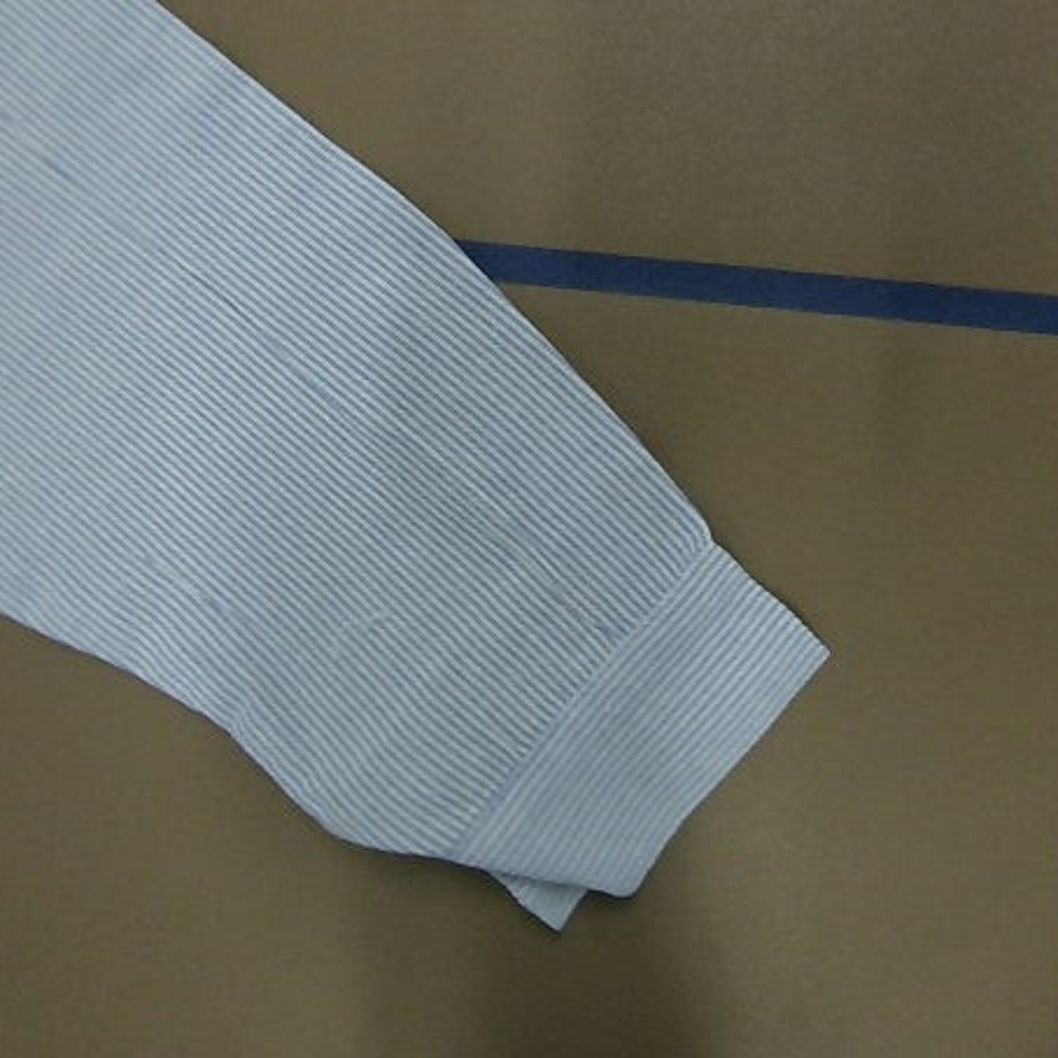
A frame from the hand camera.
Based on the photo, the length of the cuff at column 704, row 674 is estimated at 94 millimetres.
The span of the cuff at column 704, row 674 from edge to edge is 43 millimetres.
